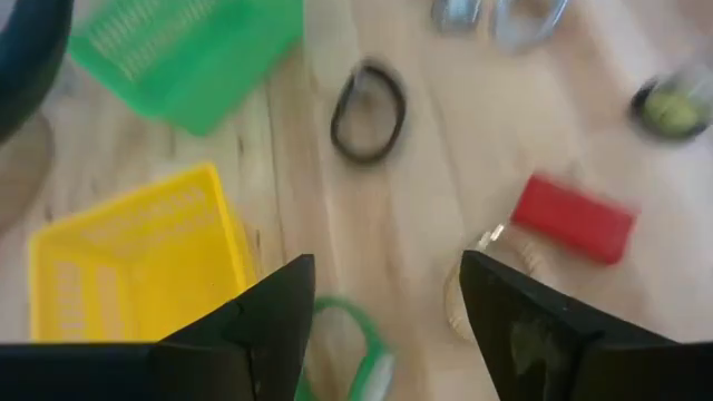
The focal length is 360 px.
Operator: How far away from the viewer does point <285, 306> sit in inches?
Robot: approx. 2.9 inches
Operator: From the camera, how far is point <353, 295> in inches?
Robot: approx. 8.8 inches
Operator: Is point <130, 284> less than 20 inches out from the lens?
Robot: yes
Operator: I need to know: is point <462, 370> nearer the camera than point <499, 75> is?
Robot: yes
